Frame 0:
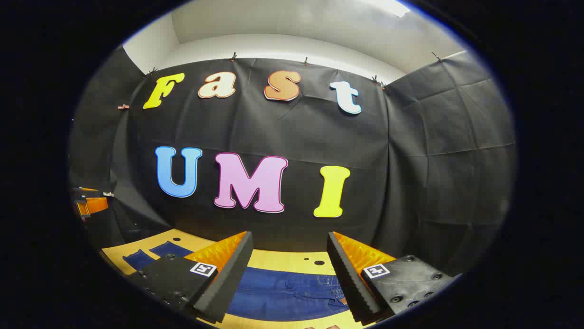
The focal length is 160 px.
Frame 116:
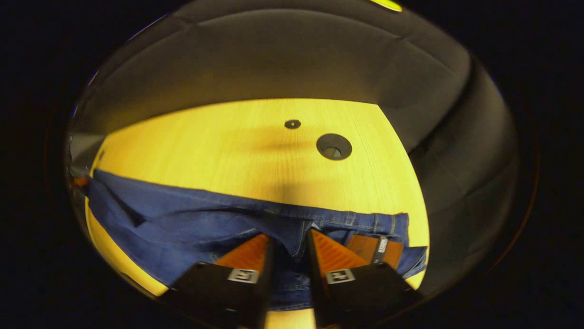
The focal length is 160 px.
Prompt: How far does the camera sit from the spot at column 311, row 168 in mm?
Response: Approx. 194 millimeters.

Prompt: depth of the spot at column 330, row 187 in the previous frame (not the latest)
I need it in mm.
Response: Approx. 688 millimeters.

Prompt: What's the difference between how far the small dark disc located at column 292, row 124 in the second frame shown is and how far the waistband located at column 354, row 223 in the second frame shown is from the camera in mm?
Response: Approx. 95 millimeters.

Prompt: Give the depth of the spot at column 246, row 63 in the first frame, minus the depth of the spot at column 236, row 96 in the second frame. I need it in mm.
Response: 449 millimeters.

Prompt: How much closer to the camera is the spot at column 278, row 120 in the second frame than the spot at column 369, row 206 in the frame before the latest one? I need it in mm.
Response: 465 millimeters.

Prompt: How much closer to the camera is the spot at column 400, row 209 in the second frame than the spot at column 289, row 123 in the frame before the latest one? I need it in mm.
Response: 550 millimeters.

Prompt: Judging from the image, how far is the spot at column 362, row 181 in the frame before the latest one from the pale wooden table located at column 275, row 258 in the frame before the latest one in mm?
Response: Approx. 638 millimeters.

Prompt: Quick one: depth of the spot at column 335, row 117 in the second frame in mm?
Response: Approx. 248 millimeters.

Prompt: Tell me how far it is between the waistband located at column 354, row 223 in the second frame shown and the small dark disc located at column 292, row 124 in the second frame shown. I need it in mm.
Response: Approx. 191 millimeters.

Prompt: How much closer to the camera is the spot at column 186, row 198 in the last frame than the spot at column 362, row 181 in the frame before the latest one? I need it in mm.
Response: 544 millimeters.

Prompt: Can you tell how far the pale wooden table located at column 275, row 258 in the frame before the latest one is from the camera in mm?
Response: Approx. 635 millimeters.

